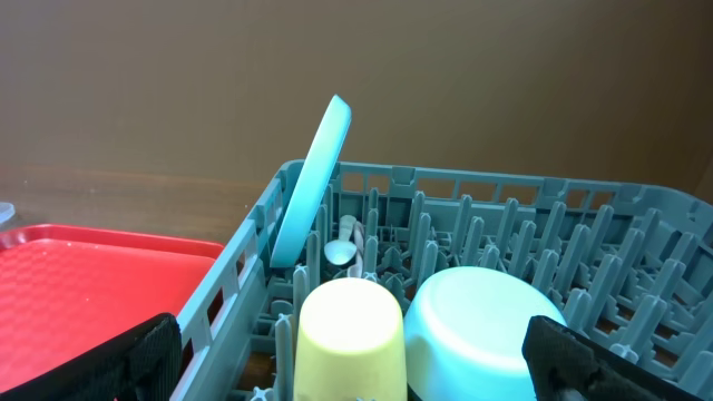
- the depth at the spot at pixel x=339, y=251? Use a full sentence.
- The spot at pixel x=339, y=251 has a depth from the camera of 36.3 centimetres.
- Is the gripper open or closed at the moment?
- The gripper is open.
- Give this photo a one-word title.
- Dishrack
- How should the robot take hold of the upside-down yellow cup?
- Grip its sides gently.
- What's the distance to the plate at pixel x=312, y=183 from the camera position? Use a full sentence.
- The z-distance from the camera to the plate at pixel x=312, y=183 is 29.3 centimetres.
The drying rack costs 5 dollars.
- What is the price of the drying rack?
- The drying rack costs 5 dollars.
